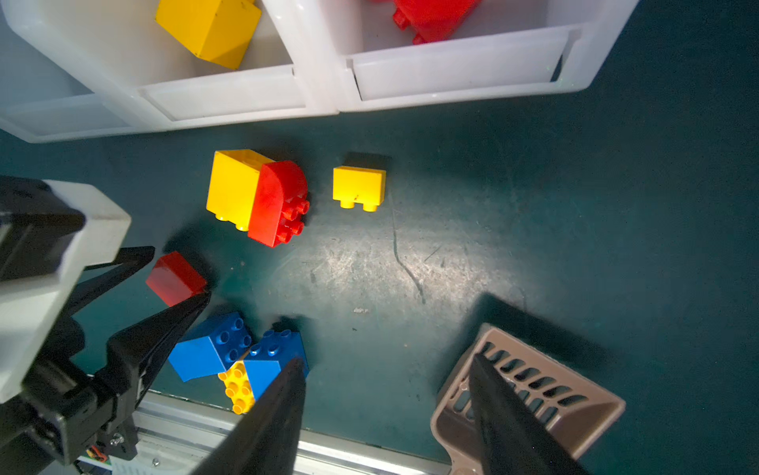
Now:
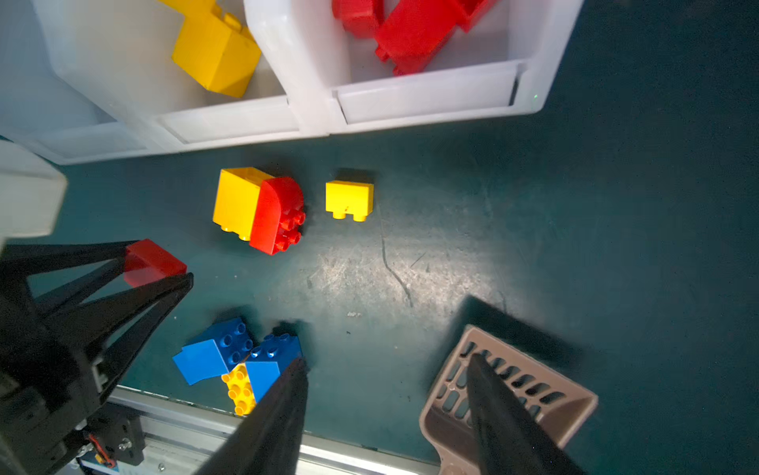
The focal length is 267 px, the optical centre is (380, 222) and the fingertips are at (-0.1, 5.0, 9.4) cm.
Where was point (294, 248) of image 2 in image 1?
[296, 239]
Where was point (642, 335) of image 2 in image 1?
[674, 338]
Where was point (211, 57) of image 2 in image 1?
[201, 19]
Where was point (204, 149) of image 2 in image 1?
[196, 128]
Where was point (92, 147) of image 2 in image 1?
[66, 123]
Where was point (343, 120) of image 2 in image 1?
[357, 96]
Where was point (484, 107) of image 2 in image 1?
[521, 82]
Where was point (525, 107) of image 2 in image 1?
[570, 83]
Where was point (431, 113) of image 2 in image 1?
[458, 89]
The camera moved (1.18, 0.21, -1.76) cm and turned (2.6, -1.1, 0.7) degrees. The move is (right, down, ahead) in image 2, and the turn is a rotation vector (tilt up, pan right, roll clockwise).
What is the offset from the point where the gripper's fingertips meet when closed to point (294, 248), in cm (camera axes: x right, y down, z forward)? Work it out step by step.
In image 1: (296, 239)
Lens distortion: small
With the camera's turn undone = (296, 239) rotated by (-2.6, 1.1, -0.7) degrees = (302, 252)
Shift in x = 302 − 294 = 8 px, too small to triangulate
Estimated depth ≈ 22.2 cm
Right of the camera ≈ -7.2 cm
Down from the camera ≈ 2.0 cm
From the fingertips = (right, down, depth) − fingertips = (-7.2, 2.0, 22.2) − (-0.1, 5.0, 9.4) = (-7.1, -3.0, 12.8) cm
If I closed now, would that point be between the fingertips? no
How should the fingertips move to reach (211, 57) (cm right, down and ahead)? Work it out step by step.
In image 1: (201, 19)
Lens distortion: small
With the camera's turn undone = (201, 19) rotated by (-2.6, 1.1, -0.7) degrees = (212, 42)
Shift in y = 42 − 57 = -15 px
Pixels from centre = 42 − 222 = -180 px
Depth = (focal length × move down − pixels from centre × move ahead) / shift = (267 × 0.21 − (-180) × (-1.76)) / (-15) = (56.07 − 316.8) / (-15) = -260.73 / (-15) = 17.4 cm
Right of the camera ≈ -11.1 cm
Down from the camera ≈ -10.1 cm
From the fingertips = (right, down, depth) − fingertips = (-11.1, -10.1, 17.4) − (-0.1, 5.0, 9.4) = (-11.0, -15.1, 8.0) cm
If I closed now, would that point be between the fingertips? no
